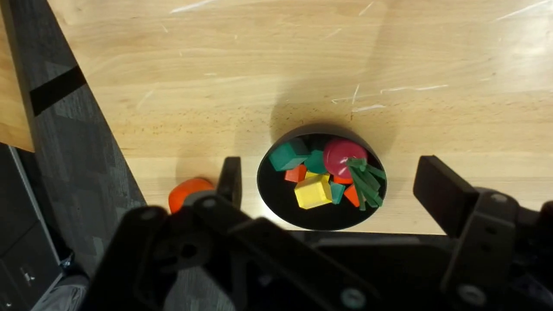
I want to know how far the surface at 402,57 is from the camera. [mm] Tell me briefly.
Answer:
The range from the camera to the surface at 402,57 is 373 mm.
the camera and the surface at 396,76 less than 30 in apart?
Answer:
Yes
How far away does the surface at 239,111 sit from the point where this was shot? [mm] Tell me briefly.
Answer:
The depth of the surface at 239,111 is 449 mm.
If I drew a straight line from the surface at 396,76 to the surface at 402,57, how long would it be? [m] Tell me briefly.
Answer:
From the surface at 396,76 to the surface at 402,57 it is 0.02 m.
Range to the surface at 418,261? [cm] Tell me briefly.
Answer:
Looking through the camera, the surface at 418,261 is about 9 cm away.
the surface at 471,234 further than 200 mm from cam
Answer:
No
